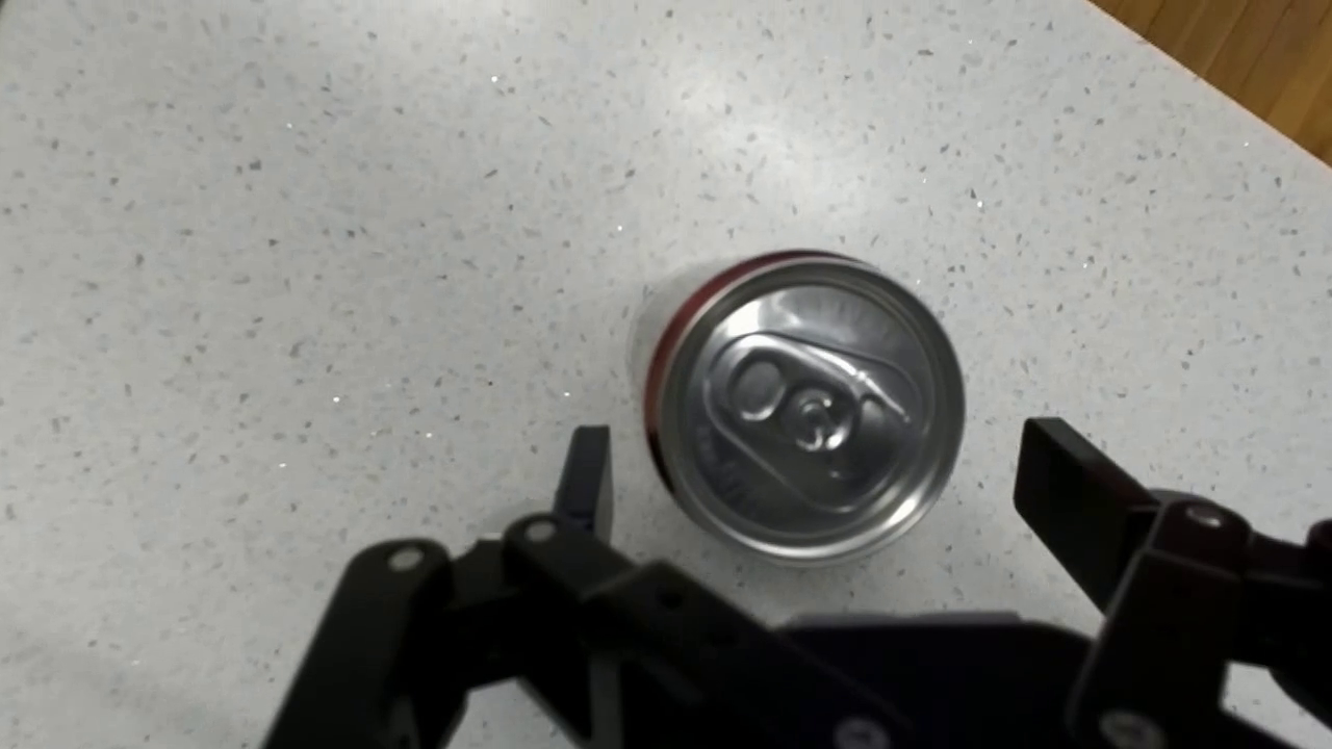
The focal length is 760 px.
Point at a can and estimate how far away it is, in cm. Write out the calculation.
Position in the image: (793, 360)
Edge pixels: (646, 439), (961, 376)
Apparent size = sqrt((961 - 646)^2 + (439 - 376)^2) = 321 px
Physical size: about 5.6 cm
Depth = focal length * physical size / apparent size = 760 * 5.6 / 321 = 13.3 cm
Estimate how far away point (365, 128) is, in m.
0.214
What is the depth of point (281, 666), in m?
0.228
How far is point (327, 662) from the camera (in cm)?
8.6
